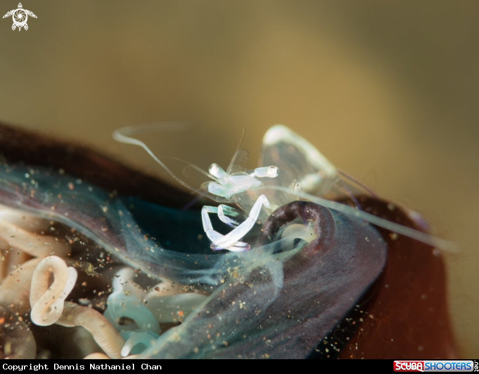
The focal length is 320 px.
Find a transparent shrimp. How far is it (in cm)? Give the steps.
Position in the image: (270, 183)
Endpoints: (113, 135), (455, 246)
Span in pixels = sqrt((455 - 113)**2 + (246 - 135)**2) = 360 px
Real span ~ 3.0 cm
Depth = focal length * real span / span in pixels = 320 * 3.0 / 360 = 2.7 cm
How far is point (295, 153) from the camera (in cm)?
3.0
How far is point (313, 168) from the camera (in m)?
0.029
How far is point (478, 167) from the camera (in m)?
0.033
